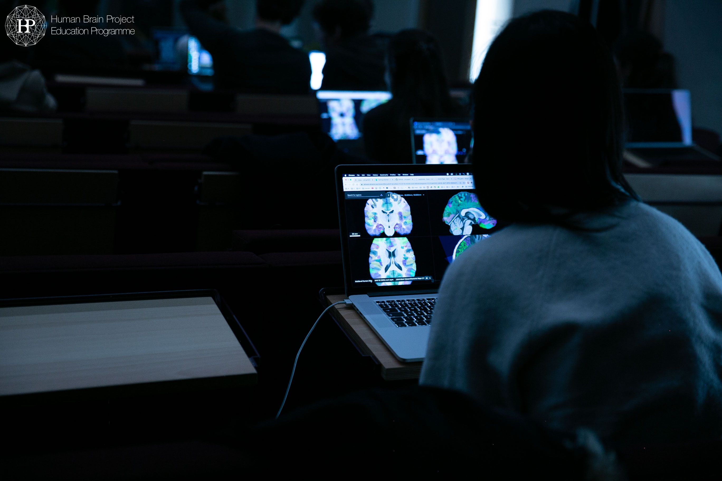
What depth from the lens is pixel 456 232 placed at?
5.04 feet

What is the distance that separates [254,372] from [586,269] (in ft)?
1.77

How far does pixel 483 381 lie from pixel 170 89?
3.56 m

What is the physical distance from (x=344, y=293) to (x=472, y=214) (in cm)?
36

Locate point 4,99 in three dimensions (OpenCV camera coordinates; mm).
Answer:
(-1739, -689, 3188)

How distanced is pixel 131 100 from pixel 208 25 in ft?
2.43

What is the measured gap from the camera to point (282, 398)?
1708 millimetres

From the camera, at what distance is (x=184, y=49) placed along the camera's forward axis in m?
7.29

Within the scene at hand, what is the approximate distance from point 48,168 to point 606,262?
1.65 metres

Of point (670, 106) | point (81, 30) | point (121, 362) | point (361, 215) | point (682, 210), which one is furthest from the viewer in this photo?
point (81, 30)

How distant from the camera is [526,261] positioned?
30.2 inches

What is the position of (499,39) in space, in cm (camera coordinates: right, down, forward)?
(18, -25, 82)

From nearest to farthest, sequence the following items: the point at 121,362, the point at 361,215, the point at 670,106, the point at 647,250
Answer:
1. the point at 647,250
2. the point at 121,362
3. the point at 361,215
4. the point at 670,106

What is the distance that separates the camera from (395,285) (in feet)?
4.81

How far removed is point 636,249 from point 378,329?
0.58 m

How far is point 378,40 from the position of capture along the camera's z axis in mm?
4312

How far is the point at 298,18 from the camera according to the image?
10.9 meters

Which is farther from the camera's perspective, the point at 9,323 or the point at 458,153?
the point at 458,153

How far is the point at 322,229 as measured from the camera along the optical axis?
193 cm

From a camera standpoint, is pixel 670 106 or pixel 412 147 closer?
pixel 412 147

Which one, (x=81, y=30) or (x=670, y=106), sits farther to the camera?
(x=81, y=30)

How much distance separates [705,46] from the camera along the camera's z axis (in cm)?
505

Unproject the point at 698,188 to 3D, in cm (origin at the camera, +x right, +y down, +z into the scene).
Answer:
(118, -18, 228)
